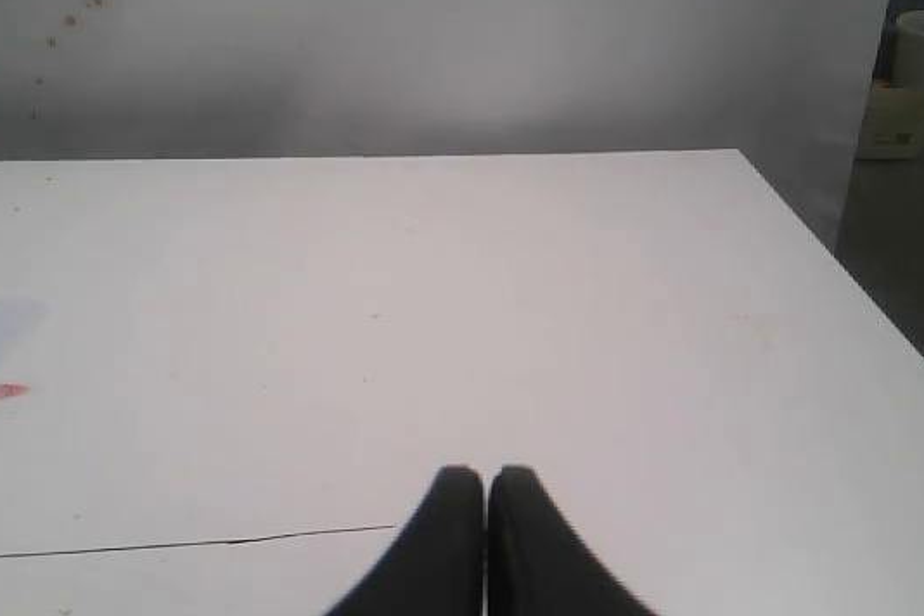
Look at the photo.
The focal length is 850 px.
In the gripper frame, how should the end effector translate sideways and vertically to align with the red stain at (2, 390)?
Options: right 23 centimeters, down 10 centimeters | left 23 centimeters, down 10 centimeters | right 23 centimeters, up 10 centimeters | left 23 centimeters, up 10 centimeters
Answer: left 23 centimeters, down 10 centimeters
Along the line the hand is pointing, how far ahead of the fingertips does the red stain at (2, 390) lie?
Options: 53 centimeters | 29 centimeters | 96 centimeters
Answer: 29 centimeters
